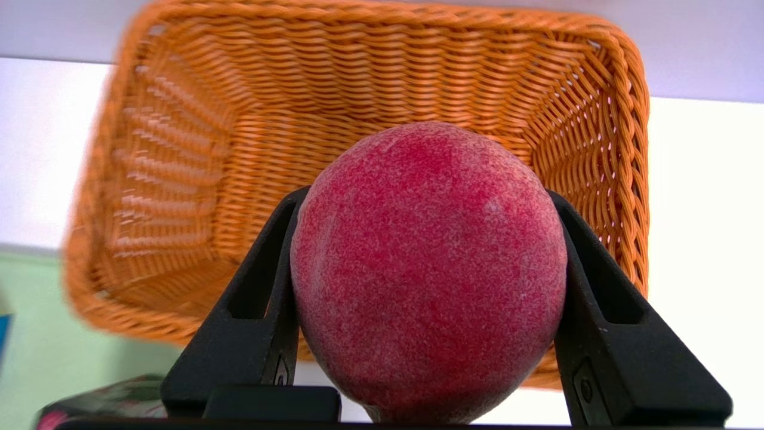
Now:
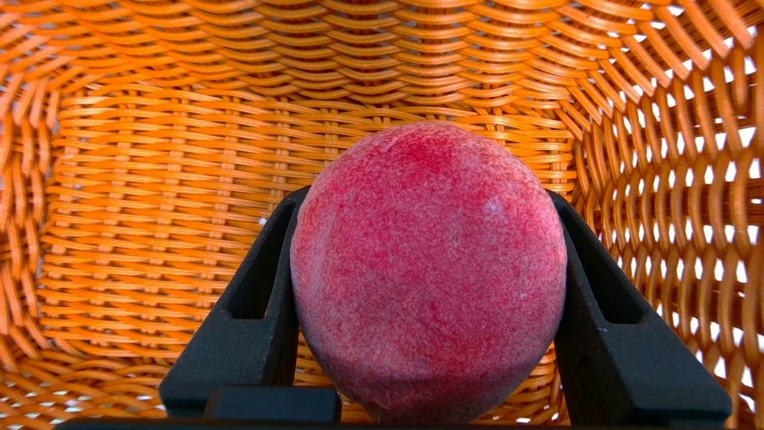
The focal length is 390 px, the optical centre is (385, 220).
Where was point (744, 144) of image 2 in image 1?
[598, 141]
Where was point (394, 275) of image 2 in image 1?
moved
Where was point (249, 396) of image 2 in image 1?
on the gripper
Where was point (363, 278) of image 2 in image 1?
moved
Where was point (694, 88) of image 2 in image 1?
[581, 118]
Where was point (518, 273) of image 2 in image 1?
moved
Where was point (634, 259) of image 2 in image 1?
hidden
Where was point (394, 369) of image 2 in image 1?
moved
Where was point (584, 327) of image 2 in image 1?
on the gripper
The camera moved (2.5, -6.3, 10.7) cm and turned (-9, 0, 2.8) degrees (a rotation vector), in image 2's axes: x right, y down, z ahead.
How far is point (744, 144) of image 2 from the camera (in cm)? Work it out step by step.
Same point in image 1: (598, 141)
Lens distortion: small
With the camera's turn undone = (598, 141) rotated by (9, 0, -2.8) degrees = (602, 64)
Shift in x = 602 − 744 = -142 px
Pixels from centre = 602 − 385 = 217 px
Depth = (focal length × move right − pixels from centre × move ahead) / shift = (390 × 2.5 − 217 × 10.7) / (-142) = (975 − 2321.9) / (-142) = -1346.9 / (-142) = 9.5 cm
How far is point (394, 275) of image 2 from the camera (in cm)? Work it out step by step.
Same point in image 1: it moved, so can't triangulate
Estimated depth ≈ 8.2 cm
